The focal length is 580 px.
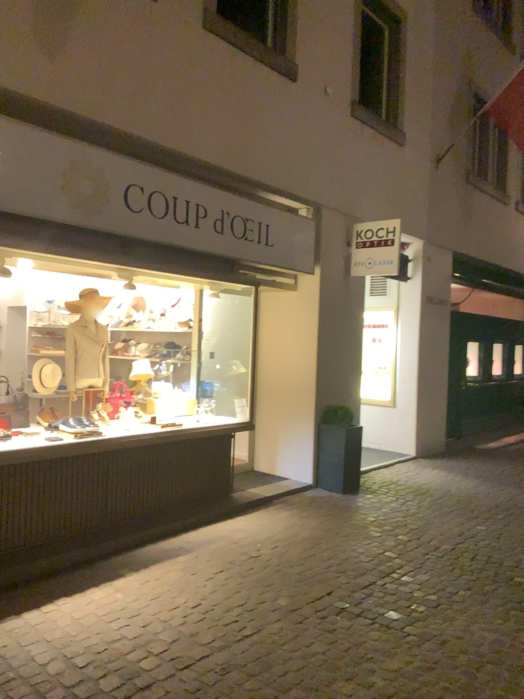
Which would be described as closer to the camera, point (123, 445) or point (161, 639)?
point (161, 639)

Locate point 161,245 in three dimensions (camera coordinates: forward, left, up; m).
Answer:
(4.74, 0.82, 0.79)

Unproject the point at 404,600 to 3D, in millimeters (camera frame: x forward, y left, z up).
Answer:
(3650, -900, -1629)

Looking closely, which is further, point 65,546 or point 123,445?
point 123,445

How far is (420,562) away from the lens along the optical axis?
4.29 m

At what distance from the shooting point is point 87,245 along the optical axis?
4285 mm

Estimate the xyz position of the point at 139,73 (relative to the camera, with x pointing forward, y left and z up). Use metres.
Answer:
(4.39, 0.92, 2.03)

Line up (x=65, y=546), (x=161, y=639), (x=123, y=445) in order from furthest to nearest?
(x=123, y=445) > (x=65, y=546) > (x=161, y=639)

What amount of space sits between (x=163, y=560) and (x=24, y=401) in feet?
5.83

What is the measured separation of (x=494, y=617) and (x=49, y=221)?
377 centimetres

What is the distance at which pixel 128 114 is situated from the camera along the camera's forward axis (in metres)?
4.35

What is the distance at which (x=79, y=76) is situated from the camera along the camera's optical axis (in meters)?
4.01

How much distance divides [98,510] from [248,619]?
5.87 ft

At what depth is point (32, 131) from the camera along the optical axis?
3.81 m

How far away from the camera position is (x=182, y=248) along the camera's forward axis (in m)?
4.89

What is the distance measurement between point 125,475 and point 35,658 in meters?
1.92

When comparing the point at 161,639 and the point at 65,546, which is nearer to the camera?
the point at 161,639

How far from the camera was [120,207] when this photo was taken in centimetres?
436

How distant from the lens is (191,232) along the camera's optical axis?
492 centimetres

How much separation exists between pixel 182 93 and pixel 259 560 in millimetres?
3678

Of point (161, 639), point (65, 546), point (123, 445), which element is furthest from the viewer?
point (123, 445)

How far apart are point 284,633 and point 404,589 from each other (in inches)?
39.5

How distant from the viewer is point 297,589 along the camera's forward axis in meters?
3.79
